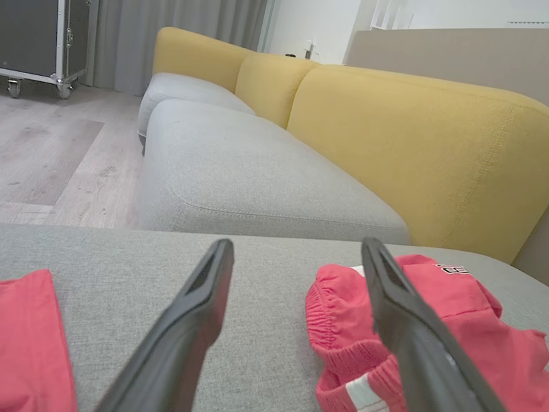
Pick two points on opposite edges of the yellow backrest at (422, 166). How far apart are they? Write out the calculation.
Physical size: about 41.3 cm
Edge pixels: (410, 233), (440, 80)
Apparent size = sqrt((440 - 410)^2 + (233 - 80)^2) = 156 px
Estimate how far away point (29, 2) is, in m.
1.742
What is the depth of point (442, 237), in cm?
75.6
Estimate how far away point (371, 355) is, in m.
0.195
